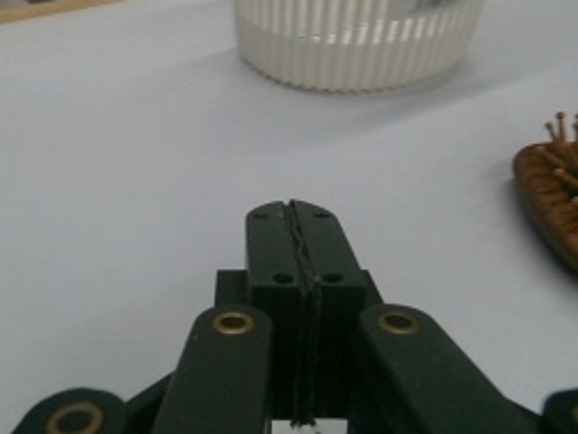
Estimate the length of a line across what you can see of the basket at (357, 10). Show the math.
Actual size ≈ 13.7 cm
Opposite edges: (234, 17), (478, 17)
Apparent size = 478 - 234 = 244 px
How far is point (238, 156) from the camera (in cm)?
23.9
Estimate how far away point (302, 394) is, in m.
0.081
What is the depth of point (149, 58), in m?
0.322
